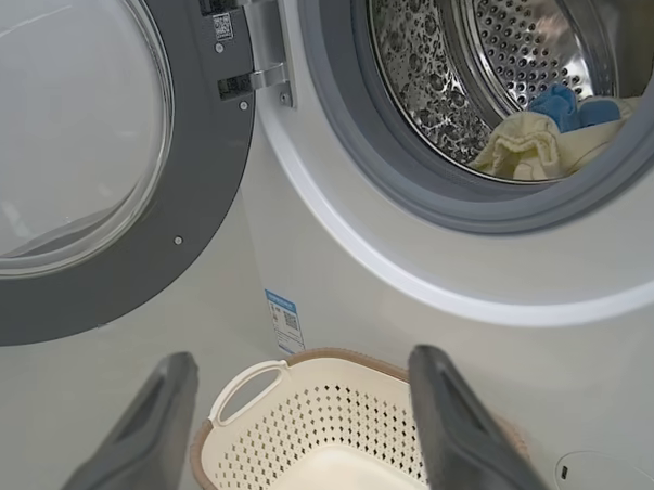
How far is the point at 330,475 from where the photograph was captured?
1.963 feet

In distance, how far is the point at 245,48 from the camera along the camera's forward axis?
0.50m

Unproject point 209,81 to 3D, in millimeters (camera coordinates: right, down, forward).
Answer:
(-106, -145, 488)

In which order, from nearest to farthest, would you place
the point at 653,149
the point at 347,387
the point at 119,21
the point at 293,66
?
the point at 653,149
the point at 119,21
the point at 293,66
the point at 347,387

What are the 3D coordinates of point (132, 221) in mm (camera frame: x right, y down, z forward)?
(-182, -21, 493)

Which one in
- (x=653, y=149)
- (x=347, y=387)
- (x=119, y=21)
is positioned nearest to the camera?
(x=653, y=149)

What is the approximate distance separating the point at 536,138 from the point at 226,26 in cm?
30.1

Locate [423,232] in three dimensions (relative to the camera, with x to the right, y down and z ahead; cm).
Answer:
(8.8, -1.0, 50.4)

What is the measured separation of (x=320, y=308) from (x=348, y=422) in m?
0.14

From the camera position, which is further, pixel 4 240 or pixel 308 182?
pixel 308 182

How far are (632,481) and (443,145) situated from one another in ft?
1.14

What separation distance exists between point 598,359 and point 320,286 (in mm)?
309

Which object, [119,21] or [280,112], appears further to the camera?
[280,112]

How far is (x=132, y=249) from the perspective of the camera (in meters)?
0.51

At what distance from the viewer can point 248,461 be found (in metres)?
0.56

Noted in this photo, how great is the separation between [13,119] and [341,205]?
0.993ft

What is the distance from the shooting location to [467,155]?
56.4 centimetres

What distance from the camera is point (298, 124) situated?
551 millimetres

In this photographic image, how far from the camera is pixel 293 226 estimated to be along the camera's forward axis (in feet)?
1.99

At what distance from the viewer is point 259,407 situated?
56.1 centimetres

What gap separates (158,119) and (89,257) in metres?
0.14

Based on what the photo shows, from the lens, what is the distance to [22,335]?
492 mm

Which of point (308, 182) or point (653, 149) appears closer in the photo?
point (653, 149)
